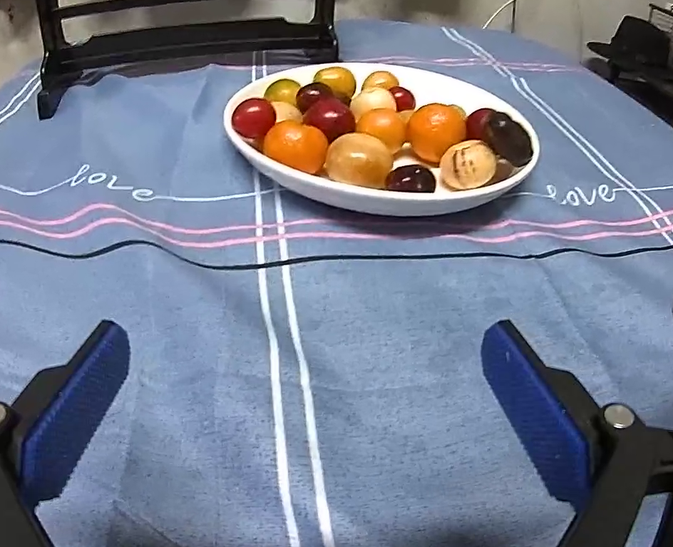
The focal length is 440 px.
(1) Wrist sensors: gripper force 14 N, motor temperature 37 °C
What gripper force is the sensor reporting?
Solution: The gripper force is 14 N.
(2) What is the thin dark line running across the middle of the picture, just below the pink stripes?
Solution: A wavy black line on the cloth
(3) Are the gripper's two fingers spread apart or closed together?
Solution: Spread apart
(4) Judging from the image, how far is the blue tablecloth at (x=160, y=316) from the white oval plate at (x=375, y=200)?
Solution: 0.13 metres
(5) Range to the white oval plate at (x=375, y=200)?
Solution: 0.25 metres
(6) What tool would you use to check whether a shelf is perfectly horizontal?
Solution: A spirit level
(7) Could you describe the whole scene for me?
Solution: A table is covered with a blue fabric decorated with white, pink and black lines and handwritten-style words. Towards the back sits a white dish piled with small round fruits or vegetables in orange, red, yellow and dark colours. Two gripper fingers with blue pads reach in from the lower left and right, and a black frame stands at the upper left.
